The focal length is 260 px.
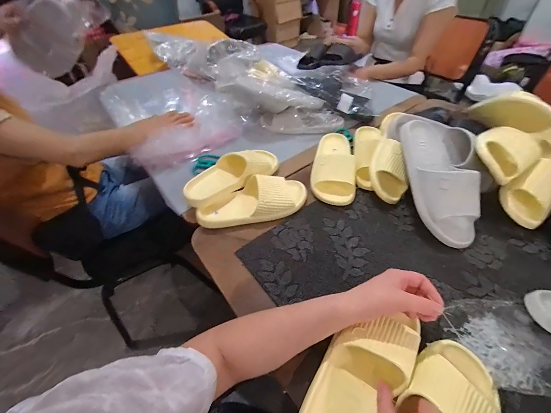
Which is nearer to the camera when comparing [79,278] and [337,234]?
[337,234]

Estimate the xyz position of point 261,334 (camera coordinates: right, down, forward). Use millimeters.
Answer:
(-20, 188, 377)

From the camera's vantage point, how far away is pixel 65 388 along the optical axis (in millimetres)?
222

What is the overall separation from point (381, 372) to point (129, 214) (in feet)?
2.678

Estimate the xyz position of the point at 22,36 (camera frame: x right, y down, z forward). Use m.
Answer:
(-0.704, -0.473, 0.715)

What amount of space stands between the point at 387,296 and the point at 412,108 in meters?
0.788

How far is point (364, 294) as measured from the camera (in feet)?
1.157

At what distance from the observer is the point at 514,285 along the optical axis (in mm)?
468

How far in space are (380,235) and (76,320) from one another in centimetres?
130.2

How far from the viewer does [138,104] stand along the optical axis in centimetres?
88.2

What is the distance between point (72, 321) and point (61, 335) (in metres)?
0.069

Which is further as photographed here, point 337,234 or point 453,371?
point 337,234

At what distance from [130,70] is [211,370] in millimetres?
1375

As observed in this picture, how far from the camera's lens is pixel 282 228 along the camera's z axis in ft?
1.834

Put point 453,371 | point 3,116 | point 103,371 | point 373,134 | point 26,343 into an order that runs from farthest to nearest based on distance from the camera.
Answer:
point 26,343, point 373,134, point 3,116, point 453,371, point 103,371

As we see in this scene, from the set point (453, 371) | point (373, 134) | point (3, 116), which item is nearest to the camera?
point (453, 371)

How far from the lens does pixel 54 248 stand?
2.377ft

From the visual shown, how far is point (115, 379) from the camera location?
0.244 metres

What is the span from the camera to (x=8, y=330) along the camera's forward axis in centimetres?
108.4

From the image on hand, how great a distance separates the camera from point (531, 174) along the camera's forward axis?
53.0cm

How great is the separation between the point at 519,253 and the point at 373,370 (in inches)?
15.36

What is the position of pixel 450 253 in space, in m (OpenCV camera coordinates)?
(0.351, 0.095, 0.517)

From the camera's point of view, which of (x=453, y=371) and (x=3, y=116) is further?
(x=3, y=116)
